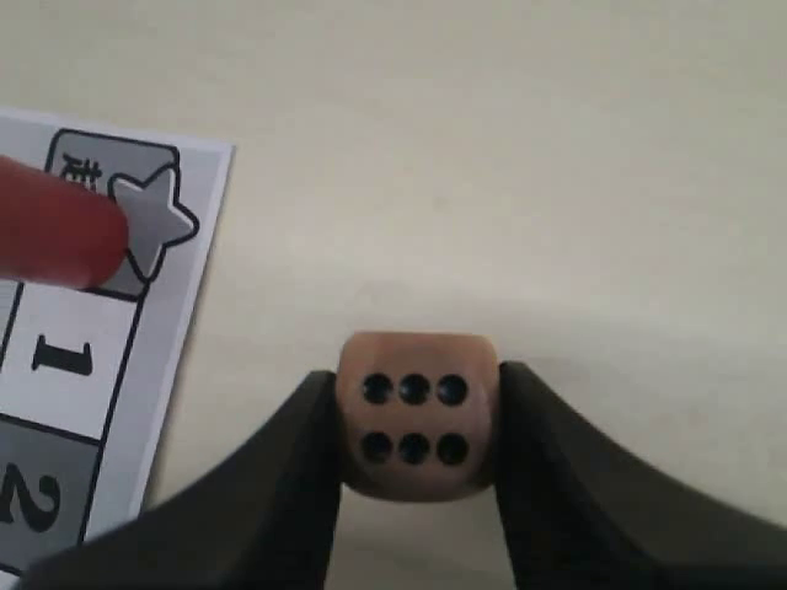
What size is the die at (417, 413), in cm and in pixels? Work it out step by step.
Actual size ≈ 2.8 cm
Edges: (417, 333), (417, 500)
Size in the image = 500 - 333 = 167 px
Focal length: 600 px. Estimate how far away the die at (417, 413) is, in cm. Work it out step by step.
Distance = focal length * actual size / size in the image = 600 * 2.8 / 167 = 10.1 cm
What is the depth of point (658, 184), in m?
0.181
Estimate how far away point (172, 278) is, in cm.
20.2
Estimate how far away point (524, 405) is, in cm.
9.7
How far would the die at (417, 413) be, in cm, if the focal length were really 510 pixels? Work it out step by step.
Distance = focal length * actual size / size in the image = 510 * 2.8 / 167 = 8.6 cm
